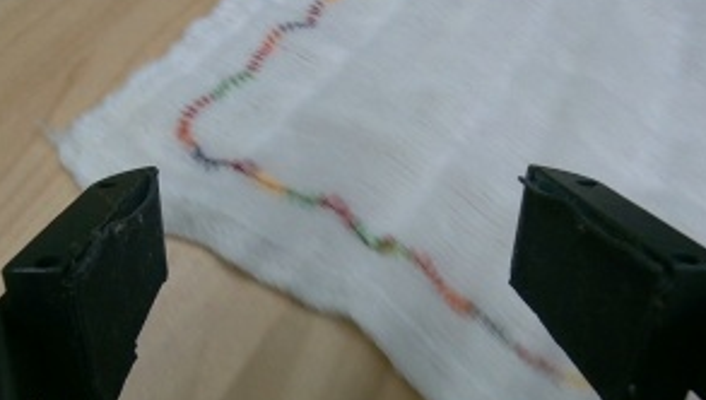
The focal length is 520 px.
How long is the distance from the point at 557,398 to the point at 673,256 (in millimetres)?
76

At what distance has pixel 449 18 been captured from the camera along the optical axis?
19.8 cm

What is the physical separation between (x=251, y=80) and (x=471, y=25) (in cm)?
8.3

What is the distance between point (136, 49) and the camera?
0.179m

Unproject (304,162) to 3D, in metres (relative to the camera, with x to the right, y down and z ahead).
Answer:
(-0.015, -0.011, 0.161)

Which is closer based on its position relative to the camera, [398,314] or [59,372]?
[59,372]

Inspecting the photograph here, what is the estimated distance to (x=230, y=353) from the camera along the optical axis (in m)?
0.130

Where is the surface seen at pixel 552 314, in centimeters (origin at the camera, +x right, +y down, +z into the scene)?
(3.4, 2.0, 9.3)

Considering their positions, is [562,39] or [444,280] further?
[562,39]

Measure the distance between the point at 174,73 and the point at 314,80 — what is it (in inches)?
1.88

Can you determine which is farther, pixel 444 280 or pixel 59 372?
pixel 444 280

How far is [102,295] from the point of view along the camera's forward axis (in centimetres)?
7.3

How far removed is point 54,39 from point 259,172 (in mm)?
94

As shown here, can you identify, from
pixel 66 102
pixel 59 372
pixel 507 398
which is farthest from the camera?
pixel 66 102

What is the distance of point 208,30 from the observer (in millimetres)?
186

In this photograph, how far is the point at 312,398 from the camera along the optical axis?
0.417 ft

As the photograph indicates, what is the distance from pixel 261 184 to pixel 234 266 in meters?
0.027

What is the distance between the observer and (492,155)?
16.8 centimetres

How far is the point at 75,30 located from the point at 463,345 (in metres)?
0.168

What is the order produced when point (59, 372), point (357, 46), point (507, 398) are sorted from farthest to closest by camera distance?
point (357, 46) > point (507, 398) > point (59, 372)

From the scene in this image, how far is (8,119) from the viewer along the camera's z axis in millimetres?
160

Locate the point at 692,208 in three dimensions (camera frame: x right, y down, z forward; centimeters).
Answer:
(10.1, 0.3, 16.5)

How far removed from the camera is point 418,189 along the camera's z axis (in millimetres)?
160
